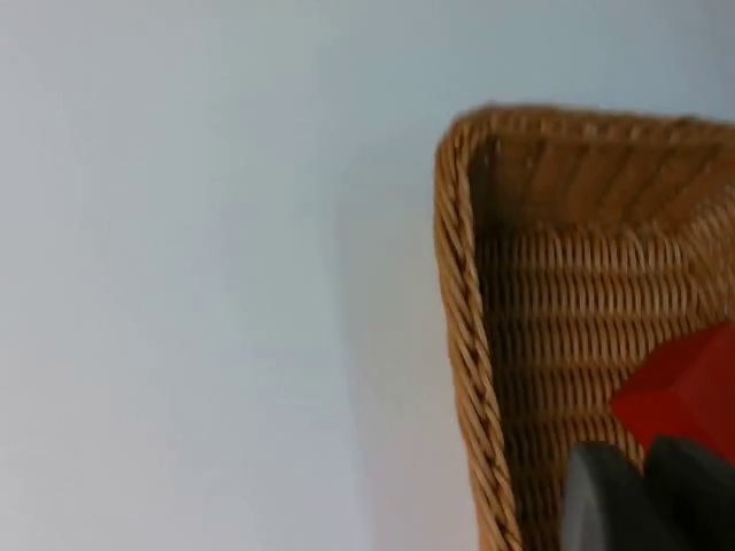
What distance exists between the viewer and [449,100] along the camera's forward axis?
39.4 centimetres

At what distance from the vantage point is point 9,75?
32.4 cm

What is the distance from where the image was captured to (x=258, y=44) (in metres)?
0.368

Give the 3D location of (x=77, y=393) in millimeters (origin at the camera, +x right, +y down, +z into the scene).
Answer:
(-126, 45, 305)

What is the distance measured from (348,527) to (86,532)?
0.110 m

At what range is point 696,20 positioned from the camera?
0.462m

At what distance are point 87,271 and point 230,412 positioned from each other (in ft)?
0.294

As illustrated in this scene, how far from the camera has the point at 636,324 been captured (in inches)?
14.89

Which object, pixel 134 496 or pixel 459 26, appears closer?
pixel 134 496

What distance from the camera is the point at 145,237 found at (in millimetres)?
326

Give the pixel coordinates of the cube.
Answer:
[680, 394]

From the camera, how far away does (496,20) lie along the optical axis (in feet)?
1.372

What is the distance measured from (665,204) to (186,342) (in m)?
0.261

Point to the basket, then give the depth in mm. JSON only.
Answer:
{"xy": [551, 311], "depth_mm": 366}

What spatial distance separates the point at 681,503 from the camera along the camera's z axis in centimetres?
11.3

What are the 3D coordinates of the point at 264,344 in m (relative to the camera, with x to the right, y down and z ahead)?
(-0.050, 0.027, 0.329)

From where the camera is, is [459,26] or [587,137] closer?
[587,137]

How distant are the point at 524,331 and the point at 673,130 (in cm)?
11.9
